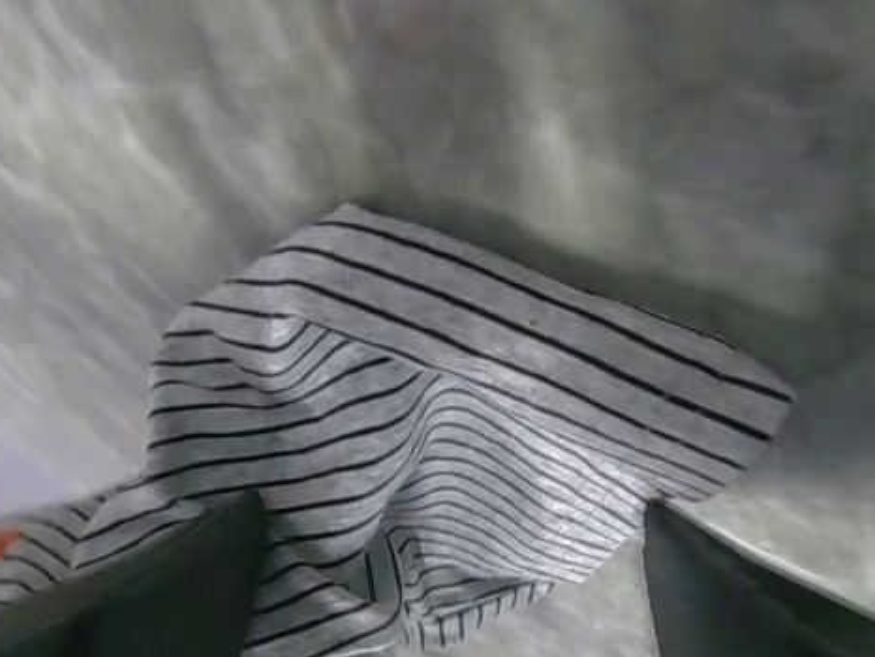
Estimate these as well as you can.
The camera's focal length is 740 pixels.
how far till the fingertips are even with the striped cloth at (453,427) Projected onto the approach axis, the distance from the fingertips to the striped cloth at (453,427) comes to 11 millimeters.
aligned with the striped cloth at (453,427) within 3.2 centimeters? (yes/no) yes
